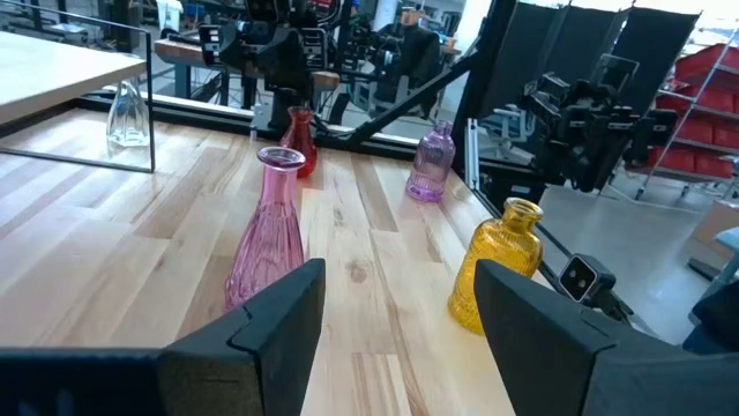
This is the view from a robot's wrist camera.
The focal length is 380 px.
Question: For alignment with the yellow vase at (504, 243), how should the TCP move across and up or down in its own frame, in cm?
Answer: Go 10.5 centimetres right and 8.3 centimetres down.

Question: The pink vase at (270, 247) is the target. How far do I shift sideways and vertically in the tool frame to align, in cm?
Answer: It's 8.6 centimetres left and 6.6 centimetres down.

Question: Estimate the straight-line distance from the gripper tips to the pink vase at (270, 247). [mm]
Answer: The gap is 191 millimetres.

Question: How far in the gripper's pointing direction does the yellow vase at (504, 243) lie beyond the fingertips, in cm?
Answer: Roughly 20.3 centimetres.

